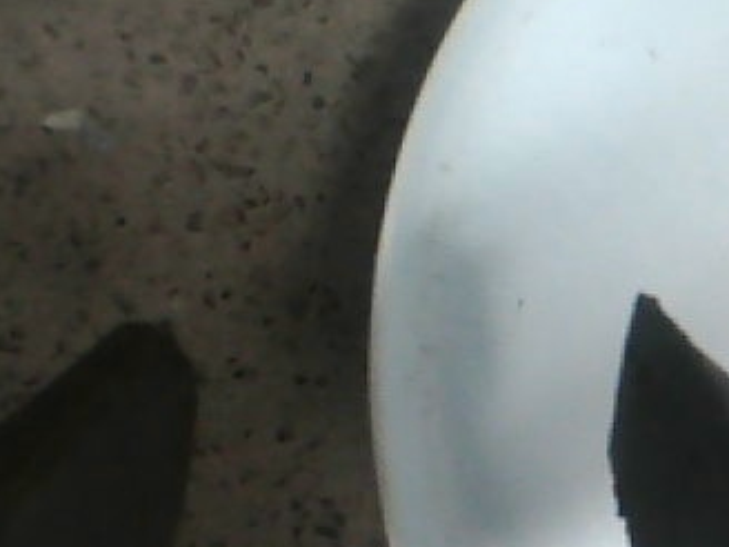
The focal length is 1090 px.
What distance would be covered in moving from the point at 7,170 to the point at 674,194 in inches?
3.83

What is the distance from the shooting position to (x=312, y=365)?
0.157 metres

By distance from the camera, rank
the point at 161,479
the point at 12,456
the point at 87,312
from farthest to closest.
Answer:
the point at 87,312 → the point at 161,479 → the point at 12,456

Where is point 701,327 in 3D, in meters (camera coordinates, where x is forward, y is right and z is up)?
(0.168, 0.052, -0.008)

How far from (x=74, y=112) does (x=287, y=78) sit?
30 mm

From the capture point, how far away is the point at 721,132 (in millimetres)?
168

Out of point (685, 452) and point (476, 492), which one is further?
point (476, 492)

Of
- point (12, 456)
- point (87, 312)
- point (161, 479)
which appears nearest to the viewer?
point (12, 456)

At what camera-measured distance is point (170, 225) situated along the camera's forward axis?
152 mm

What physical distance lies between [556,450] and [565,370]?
12 millimetres

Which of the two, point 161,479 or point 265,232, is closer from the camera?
point 161,479

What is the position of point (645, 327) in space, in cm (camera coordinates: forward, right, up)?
(12.0, 3.1, -0.6)

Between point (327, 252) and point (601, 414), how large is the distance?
0.047 meters

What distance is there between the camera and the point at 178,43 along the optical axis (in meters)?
0.152

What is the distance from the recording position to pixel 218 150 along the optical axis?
0.505ft

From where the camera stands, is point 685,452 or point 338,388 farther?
point 338,388

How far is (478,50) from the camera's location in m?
0.145

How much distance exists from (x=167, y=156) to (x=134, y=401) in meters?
0.053

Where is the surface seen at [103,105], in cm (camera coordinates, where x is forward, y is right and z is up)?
(15.0, -3.6, 2.3)

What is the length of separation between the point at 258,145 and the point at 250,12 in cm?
1.9

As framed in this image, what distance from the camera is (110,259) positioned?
15.1cm

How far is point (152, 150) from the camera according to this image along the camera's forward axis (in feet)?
0.498

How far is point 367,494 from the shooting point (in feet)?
0.522
